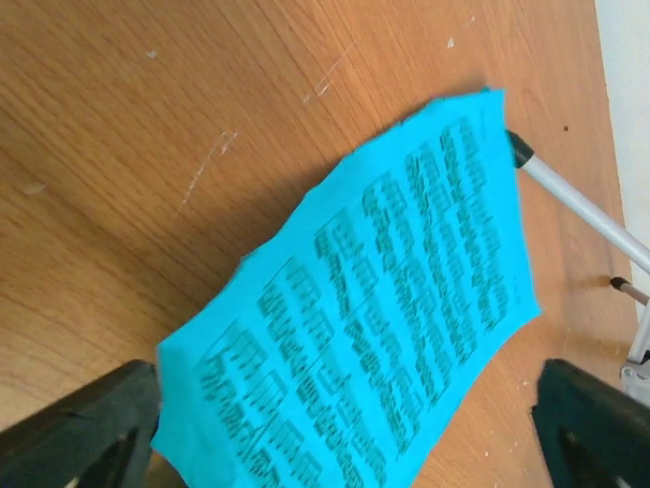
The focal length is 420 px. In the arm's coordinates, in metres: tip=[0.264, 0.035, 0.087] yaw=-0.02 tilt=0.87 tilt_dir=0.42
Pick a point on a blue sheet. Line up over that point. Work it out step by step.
Blue sheet: at (333, 361)
Where the gripper would land: (181, 314)
Gap right in the picture: about 0.074 m
Gap up in the picture: about -0.041 m
Picture right, in the arm's axes = (cos(yaw), sin(yaw)) = (cos(-0.02), sin(-0.02)) = (1.000, -0.020)
Picture up, in the arm's axes = (-sin(yaw), cos(yaw)) = (0.020, 1.000)
Move = gap right * picture right + gap up * picture up = 0.074 * (1.000, -0.020) + (-0.041) * (0.020, 1.000) = (0.073, -0.042) m
New position = tip + move = (0.264, 0.035) + (0.073, -0.042) = (0.337, -0.007) m
Length of the move = sqrt(0.073^2 + (-0.042)^2) = 0.084 m
Lined up already (within 0.02 m)? 0.084 >= 0.02, so no
